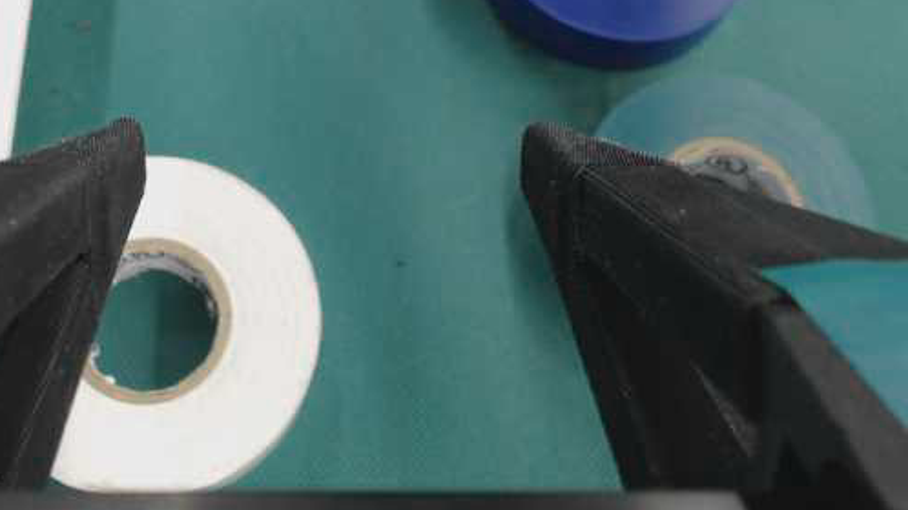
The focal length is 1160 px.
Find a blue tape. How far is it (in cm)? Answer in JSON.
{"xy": [675, 112], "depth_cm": 28.2}
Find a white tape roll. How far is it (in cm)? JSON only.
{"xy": [197, 434], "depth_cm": 24.4}
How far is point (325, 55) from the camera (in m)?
0.301
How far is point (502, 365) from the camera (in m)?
0.273
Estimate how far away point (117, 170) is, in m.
0.153
